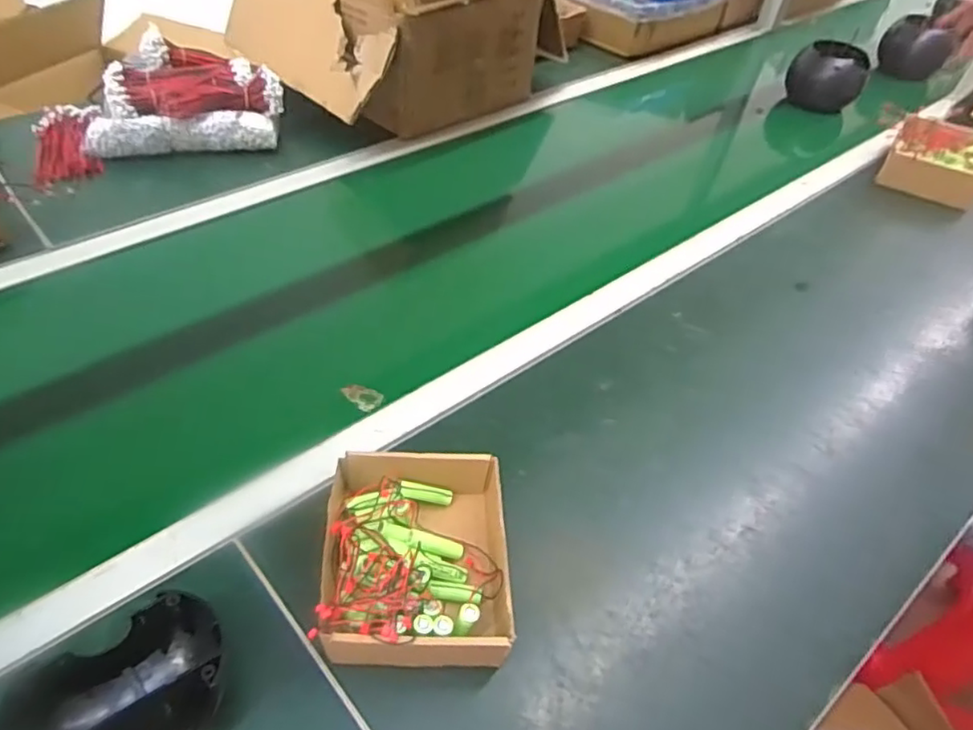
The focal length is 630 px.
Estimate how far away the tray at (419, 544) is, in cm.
50.9
